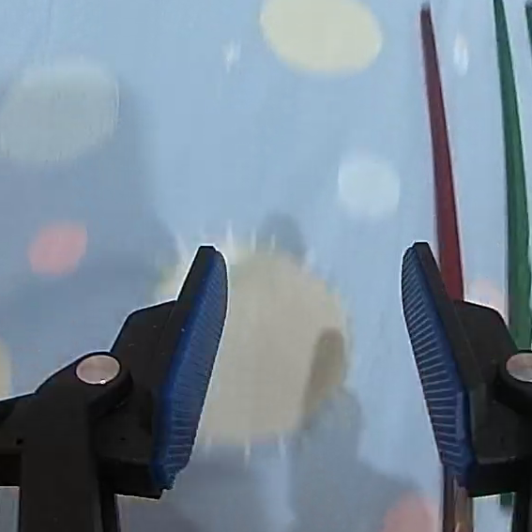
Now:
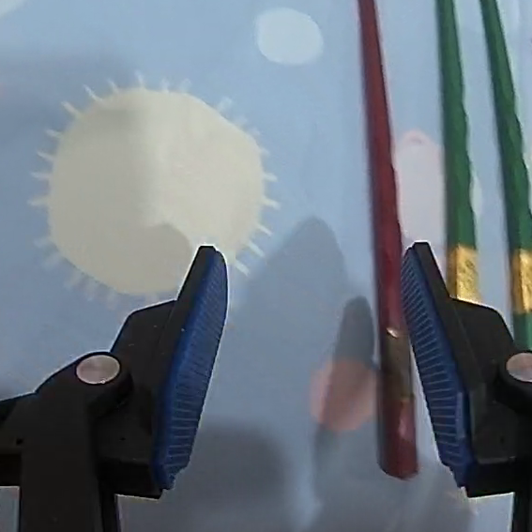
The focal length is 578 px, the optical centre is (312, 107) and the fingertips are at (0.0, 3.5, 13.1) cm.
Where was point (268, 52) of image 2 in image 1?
[349, 201]
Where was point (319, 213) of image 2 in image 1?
[395, 370]
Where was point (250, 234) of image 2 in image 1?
[332, 391]
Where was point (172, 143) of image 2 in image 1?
[260, 300]
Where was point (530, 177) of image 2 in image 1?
out of view
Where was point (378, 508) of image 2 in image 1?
out of view
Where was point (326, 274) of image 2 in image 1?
[397, 427]
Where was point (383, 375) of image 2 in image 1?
[444, 510]
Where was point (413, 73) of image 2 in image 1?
[482, 217]
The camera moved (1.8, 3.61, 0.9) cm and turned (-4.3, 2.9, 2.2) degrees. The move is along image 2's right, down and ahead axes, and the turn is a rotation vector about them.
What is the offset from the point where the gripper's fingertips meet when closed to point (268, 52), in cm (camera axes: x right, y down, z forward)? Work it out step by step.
Match in image 1: (349, 201)
Lens distortion: small
With the camera's turn undone = (349, 201) rotated by (4.3, -2.9, -2.2) degrees = (322, 156)
Shift in y = 156 - 52 = 104 px
Pixels from centre = 156 - 107 = 49 px
Depth = (focal length × move down - pixels from centre × move ahead) / shift = (578 × 3.61 - 49 × 0.9) / 104 = (2086.58 - 44.1) / 104 = 2042.48 / 104 = 19.6 cm
Right of the camera = (x - centre x) × depth / focal length = (268 - 312) × 19.6 / 578 = -1.5 cm
Down from the camera = (y - centre y) × depth / focal length = (52 - 107) × 19.6 / 578 = -1.9 cm
Offset = (right, down, depth) - fingertips = (-1.5, -1.9, 19.6) - (0.0, 3.5, 13.1) = (-1.5, -5.4, 6.5) cm
Between the fingers? no
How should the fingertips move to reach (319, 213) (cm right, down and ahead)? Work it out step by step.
Match in image 1: (395, 370)
Lens distortion: too large to triangulate
Estimated depth ≈ 16.2 cm
Right of the camera = (x - centre x) × depth / focal length = (319 - 312) × 16.2 / 578 = 0.2 cm
Down from the camera = (y - centre y) × depth / focal length = (213 - 107) × 16.2 / 578 = 3.0 cm
Offset = (right, down, depth) - fingertips = (0.2, 3.0, 16.2) - (0.0, 3.5, 13.1) = (0.2, -0.5, 3.1) cm
Between the fingers? no
